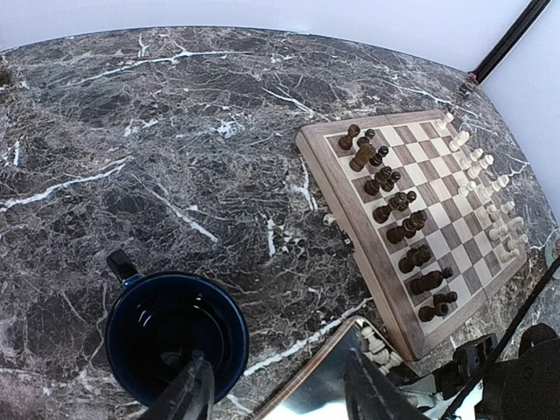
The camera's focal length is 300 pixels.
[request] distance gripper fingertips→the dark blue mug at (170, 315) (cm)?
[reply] 16.4
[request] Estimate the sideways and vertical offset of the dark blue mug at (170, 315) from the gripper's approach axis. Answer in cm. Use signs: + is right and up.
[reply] -8.7, -8.4
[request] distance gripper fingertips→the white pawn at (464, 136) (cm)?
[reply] 42.9
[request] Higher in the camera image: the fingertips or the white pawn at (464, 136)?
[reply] the white pawn at (464, 136)
